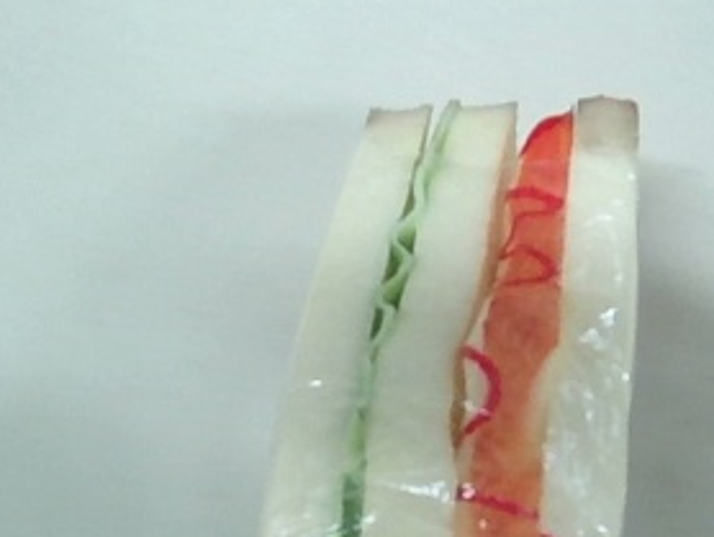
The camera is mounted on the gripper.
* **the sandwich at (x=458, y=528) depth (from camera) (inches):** 4.3
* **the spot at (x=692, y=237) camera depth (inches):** 8.9
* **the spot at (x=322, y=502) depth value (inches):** 4.6
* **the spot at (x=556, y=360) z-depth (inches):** 4.6
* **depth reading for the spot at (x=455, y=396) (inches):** 4.6
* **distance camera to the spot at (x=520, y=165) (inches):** 5.4
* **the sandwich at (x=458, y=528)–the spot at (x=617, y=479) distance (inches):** 0.8
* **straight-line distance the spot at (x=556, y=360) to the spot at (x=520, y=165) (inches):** 1.3
